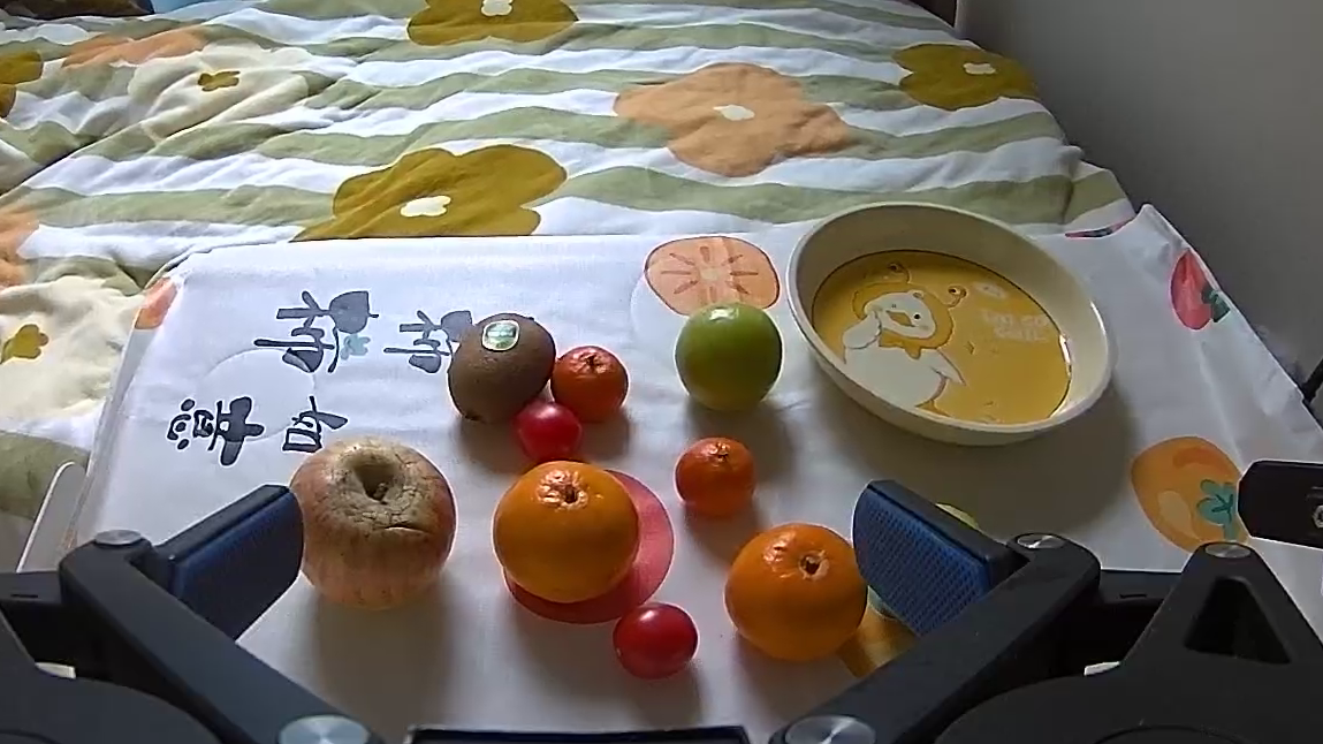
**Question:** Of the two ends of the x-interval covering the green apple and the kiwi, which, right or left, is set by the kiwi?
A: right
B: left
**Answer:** B

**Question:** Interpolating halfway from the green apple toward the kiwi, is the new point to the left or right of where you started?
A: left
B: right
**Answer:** A

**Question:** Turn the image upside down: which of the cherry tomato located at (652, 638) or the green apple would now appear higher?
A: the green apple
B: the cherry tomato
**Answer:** B

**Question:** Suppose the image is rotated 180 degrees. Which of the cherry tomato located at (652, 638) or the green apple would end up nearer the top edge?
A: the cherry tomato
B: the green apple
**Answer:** A

